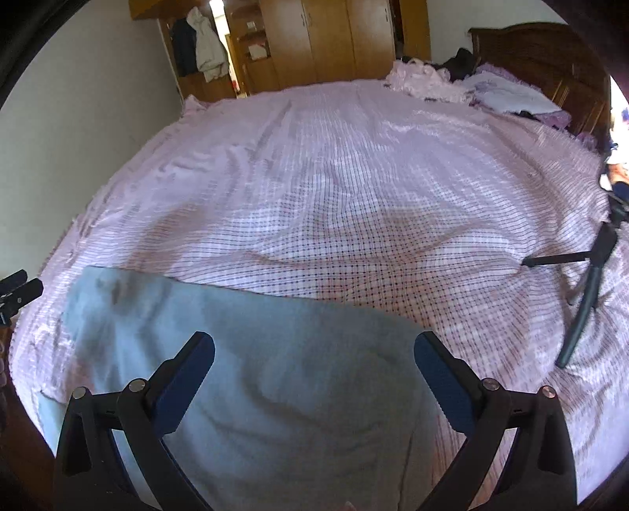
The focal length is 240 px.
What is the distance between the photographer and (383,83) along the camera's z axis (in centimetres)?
95.8

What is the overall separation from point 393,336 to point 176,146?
91.8cm

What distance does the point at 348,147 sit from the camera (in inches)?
16.52

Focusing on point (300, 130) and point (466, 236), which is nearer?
point (466, 236)

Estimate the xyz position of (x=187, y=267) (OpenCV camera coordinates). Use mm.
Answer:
(-166, 4, 286)

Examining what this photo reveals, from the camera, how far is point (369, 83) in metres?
0.97

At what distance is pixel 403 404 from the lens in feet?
0.51

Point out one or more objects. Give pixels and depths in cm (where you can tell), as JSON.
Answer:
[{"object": "black tripod", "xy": [589, 275]}, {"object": "pants", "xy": [275, 354], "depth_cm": 20.1}]

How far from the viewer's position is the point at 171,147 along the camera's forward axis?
2.368 feet

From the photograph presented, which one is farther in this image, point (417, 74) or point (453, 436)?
point (417, 74)

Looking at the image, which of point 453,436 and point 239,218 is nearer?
point 453,436

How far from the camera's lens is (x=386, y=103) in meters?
0.65

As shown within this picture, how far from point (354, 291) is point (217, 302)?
14.3 cm

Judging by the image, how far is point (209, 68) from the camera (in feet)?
5.82

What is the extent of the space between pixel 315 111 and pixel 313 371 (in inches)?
28.97

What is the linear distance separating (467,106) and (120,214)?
109.2 cm

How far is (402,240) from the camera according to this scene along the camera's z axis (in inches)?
10.18

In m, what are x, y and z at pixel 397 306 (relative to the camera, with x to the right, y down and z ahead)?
(0.077, 0.039, 0.213)
